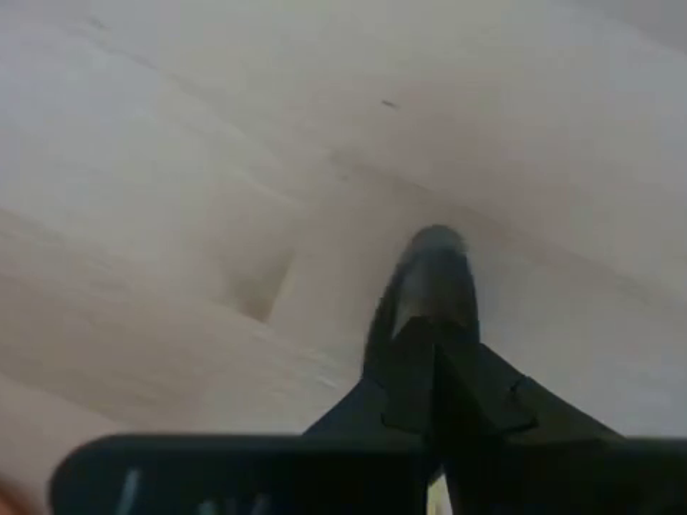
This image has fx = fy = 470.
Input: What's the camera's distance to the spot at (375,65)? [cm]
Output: The camera is 10 cm from the spot at (375,65).
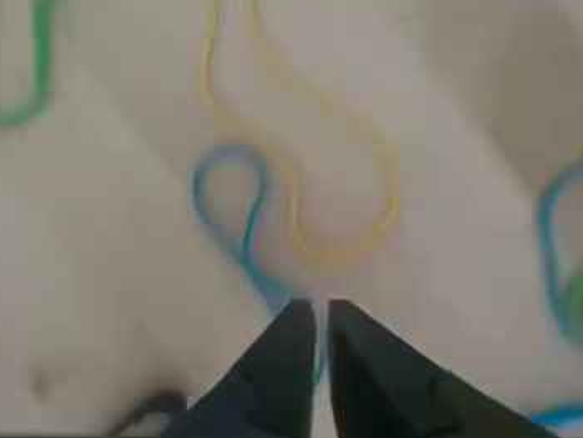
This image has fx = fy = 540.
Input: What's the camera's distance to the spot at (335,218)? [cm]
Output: The camera is 19 cm from the spot at (335,218).
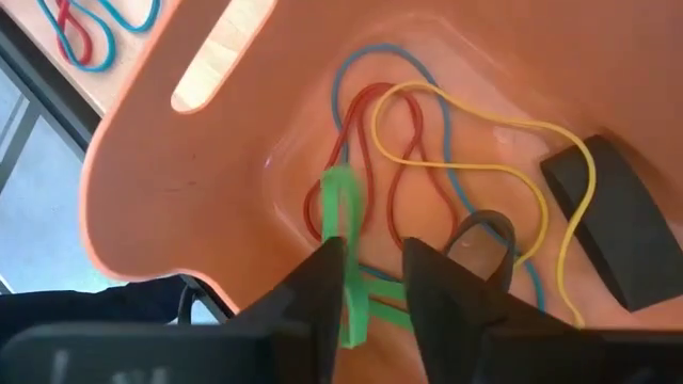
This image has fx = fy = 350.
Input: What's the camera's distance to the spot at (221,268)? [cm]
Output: The camera is 13 cm from the spot at (221,268).
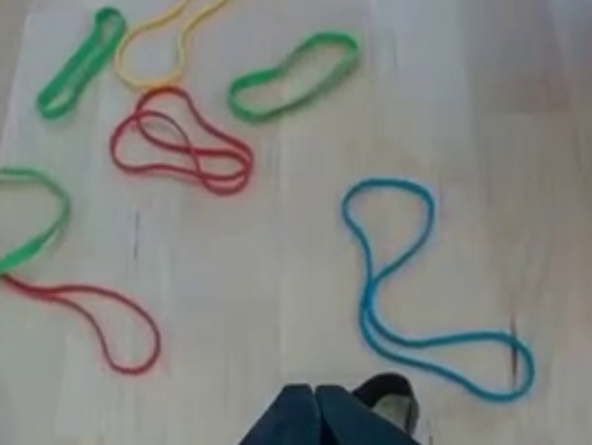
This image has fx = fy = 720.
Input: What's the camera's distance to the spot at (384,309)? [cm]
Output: The camera is 31 cm from the spot at (384,309).
